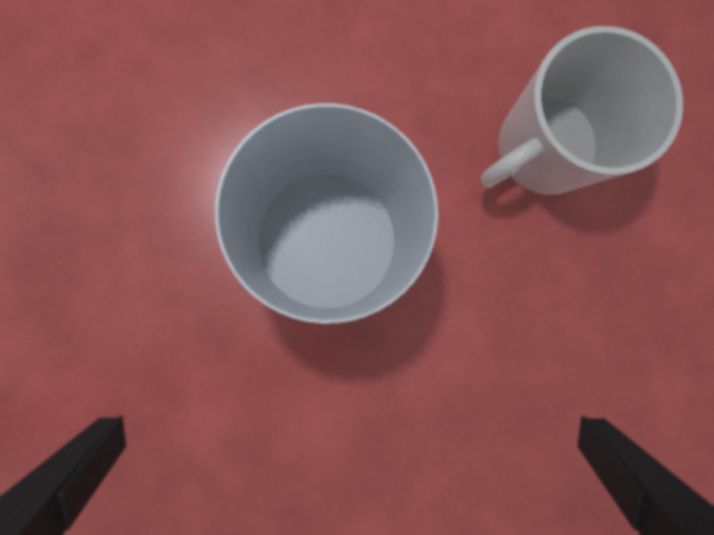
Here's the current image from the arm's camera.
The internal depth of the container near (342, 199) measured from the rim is 10.6 centimetres.
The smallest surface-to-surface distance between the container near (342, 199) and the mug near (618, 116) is 4.9 centimetres.
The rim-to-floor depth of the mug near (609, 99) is 7.9 centimetres.
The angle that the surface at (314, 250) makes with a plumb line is 90°.
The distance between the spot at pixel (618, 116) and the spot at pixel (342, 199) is 18.8 centimetres.
